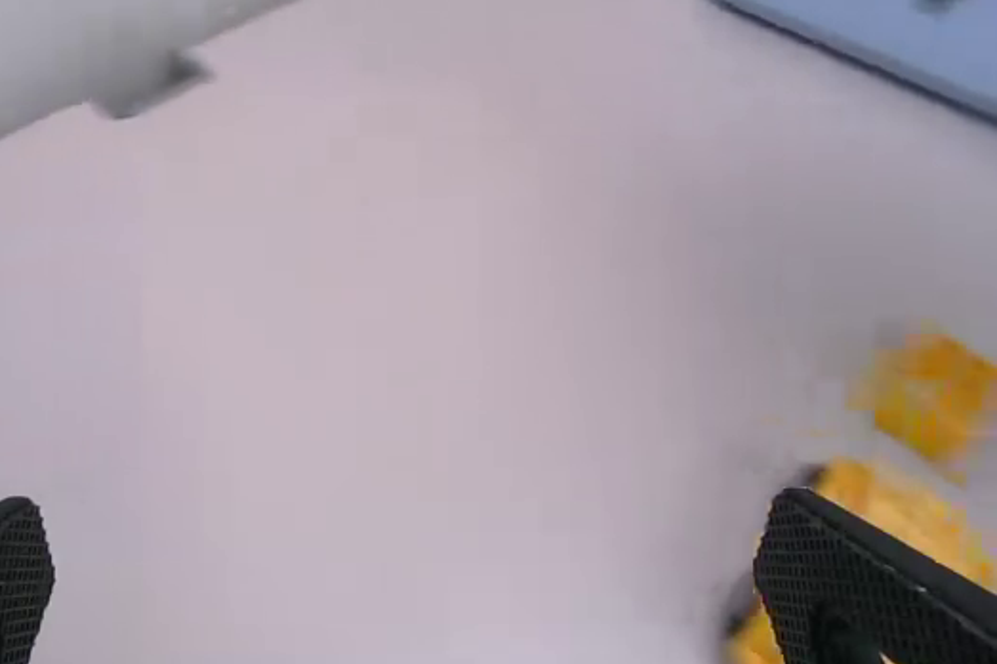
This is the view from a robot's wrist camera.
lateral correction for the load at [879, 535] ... right
